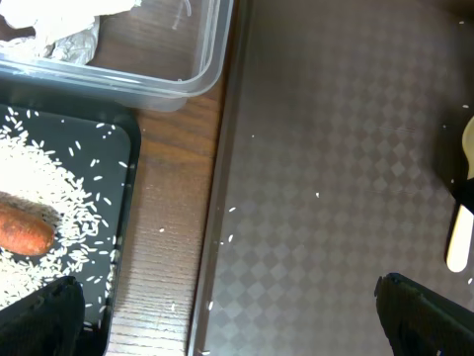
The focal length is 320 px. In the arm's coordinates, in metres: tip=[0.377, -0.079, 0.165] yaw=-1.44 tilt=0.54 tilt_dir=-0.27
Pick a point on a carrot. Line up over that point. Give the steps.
Carrot: pixel (6, 226)
Spot straight below the gripper: (178, 226)
Gap right in the picture ≈ -0.116 m
Gap up in the picture ≈ 0.004 m
Picture right, in the arm's axes = (cos(yaw), sin(yaw)) = (cos(-1.44), sin(-1.44)) = (0.130, -0.991)
Picture up, in the arm's axes = (-sin(yaw), cos(yaw)) = (0.991, 0.130)
Move = gap right × picture right + gap up × picture up = -0.116 × (0.130, -0.991) + 0.004 × (0.991, 0.130) = (-0.011, 0.115) m
New position = tip + move = (0.377, -0.079) + (-0.011, 0.115) = (0.366, 0.036) m
Distance to move = √((-0.011)² + 0.115²) = 0.116 m
Lined up before the move (within 0.02 m)? 0.116 ≥ 0.02, so no
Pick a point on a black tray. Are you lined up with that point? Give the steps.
Black tray: pixel (72, 113)
Spot straight below the gripper: (178, 226)
Gap right in the picture ≈ -0.082 m
Gap up in the picture ≈ 0.087 m
Picture right, in the arm's axes = (cos(yaw), sin(yaw)) = (cos(-1.44), sin(-1.44)) = (0.130, -0.991)
Picture up, in the arm's axes = (-sin(yaw), cos(yaw)) = (0.991, 0.130)
Move = gap right × picture right + gap up × picture up = -0.082 × (0.130, -0.991) + 0.087 × (0.991, 0.130) = (0.076, 0.093) m
New position = tip + move = (0.377, -0.079) + (0.076, 0.093) = (0.453, 0.014) m
Distance to move = √(0.076² + 0.093²) = 0.120 m
Lined up (within 0.02 m)? 0.120 ≥ 0.02, so no
